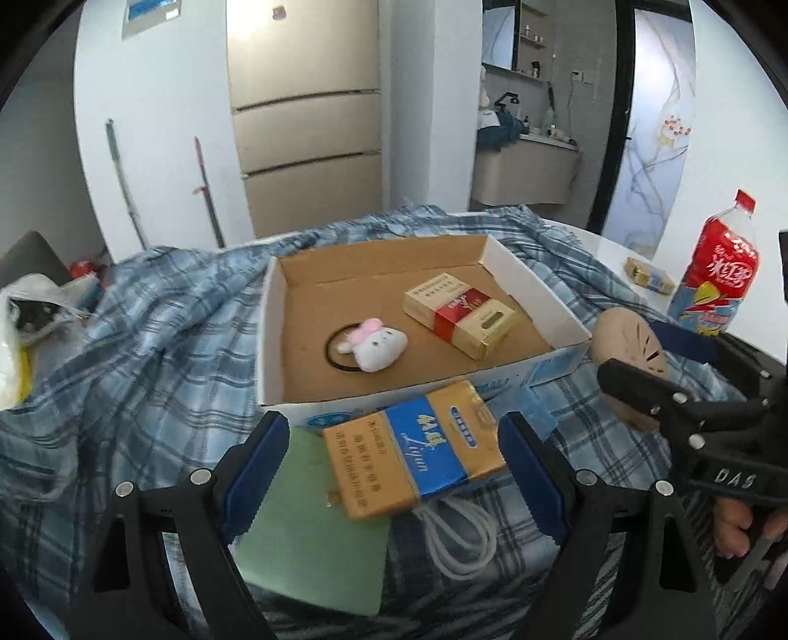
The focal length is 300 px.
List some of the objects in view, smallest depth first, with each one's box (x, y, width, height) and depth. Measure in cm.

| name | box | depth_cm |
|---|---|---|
| green flat pad | [235, 428, 155, 187] | 10.7 |
| white coiled cable | [413, 497, 84, 84] | 12.1 |
| small yellow box | [324, 381, 181, 139] | 13.7 |
| white plush toy | [337, 319, 71, 54] | 21.1 |
| small yellow box | [403, 273, 117, 87] | 24.5 |
| open cardboard box | [256, 235, 334, 193] | 29.5 |

